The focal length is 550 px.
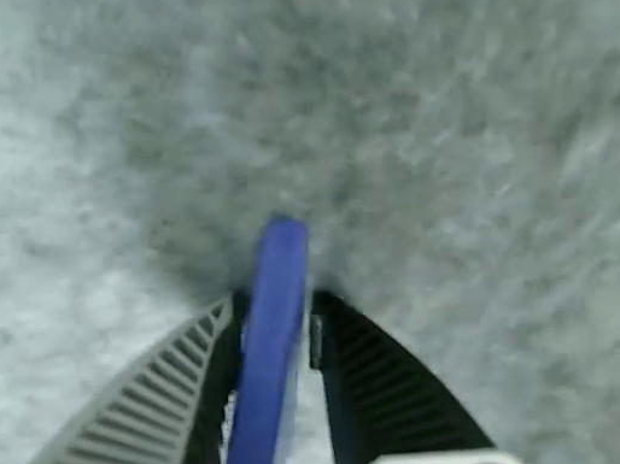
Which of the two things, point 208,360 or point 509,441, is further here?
point 509,441

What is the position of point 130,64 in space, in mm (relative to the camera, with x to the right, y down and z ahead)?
(-31, -29, 93)

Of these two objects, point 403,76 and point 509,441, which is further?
point 509,441

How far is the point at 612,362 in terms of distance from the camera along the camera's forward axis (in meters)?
0.135

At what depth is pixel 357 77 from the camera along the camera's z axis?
0.098 m

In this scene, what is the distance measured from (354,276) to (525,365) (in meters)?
0.050

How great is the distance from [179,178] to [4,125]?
31 millimetres

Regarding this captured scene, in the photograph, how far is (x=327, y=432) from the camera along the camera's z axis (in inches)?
5.44

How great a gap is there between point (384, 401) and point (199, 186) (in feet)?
0.169

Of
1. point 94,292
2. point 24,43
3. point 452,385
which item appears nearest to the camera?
point 24,43

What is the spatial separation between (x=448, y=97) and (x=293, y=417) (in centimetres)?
7.7

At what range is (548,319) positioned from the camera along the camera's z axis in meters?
0.128

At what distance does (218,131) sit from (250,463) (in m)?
0.061

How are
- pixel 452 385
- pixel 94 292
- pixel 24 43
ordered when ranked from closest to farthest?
pixel 24 43 → pixel 94 292 → pixel 452 385

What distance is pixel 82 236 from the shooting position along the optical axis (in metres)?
0.107

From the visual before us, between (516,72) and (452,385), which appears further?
(452,385)

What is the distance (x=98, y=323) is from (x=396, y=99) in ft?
0.252

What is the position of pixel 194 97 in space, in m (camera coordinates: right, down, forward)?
(-0.020, -0.024, 0.097)

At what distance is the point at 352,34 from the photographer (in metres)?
0.094

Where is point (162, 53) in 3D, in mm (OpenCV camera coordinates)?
(-25, -30, 93)

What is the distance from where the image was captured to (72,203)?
10.3 cm

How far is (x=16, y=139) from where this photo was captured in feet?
0.317

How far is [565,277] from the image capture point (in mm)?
123
